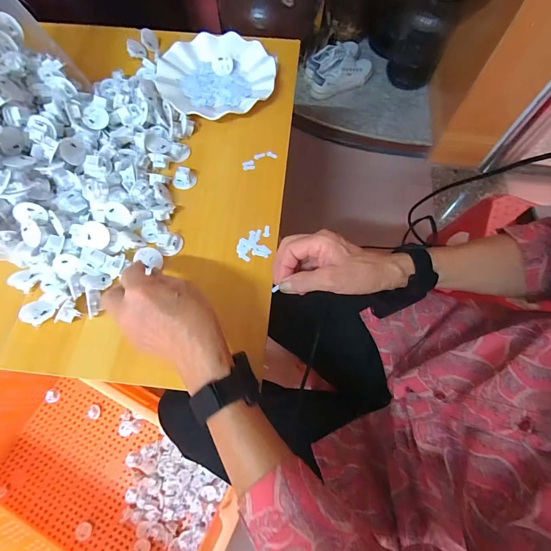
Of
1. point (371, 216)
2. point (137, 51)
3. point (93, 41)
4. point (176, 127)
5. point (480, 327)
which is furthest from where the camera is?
point (371, 216)

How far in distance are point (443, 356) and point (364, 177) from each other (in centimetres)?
83.5

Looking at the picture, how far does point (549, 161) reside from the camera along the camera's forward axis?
1030 mm

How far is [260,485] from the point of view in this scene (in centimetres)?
23.4

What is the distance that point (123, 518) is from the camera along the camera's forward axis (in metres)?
0.703

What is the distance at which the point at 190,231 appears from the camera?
42.2cm

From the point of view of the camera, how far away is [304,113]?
1092 millimetres

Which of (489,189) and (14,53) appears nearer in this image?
(14,53)

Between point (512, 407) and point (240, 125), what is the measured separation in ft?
1.581

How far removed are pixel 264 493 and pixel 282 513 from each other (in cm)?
1.7

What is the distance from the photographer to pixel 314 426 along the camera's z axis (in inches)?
16.71

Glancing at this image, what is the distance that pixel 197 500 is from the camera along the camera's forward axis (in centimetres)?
70.0

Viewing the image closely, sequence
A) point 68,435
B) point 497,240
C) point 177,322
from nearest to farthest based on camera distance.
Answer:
point 177,322 → point 497,240 → point 68,435

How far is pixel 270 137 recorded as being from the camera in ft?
1.595

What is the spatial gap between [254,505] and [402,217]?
37.43 inches

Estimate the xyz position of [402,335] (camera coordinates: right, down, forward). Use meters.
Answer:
(0.176, 0.083, 0.443)

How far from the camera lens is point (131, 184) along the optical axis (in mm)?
417

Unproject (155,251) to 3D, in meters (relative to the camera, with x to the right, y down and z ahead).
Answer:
(-0.146, -0.030, 0.391)

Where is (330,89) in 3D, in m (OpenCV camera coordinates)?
(0.185, -0.629, 1.082)

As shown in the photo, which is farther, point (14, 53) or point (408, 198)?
point (408, 198)

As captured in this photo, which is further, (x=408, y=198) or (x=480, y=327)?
(x=408, y=198)

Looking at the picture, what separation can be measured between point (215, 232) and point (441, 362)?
1.029 feet

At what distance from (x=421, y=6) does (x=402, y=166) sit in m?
0.478
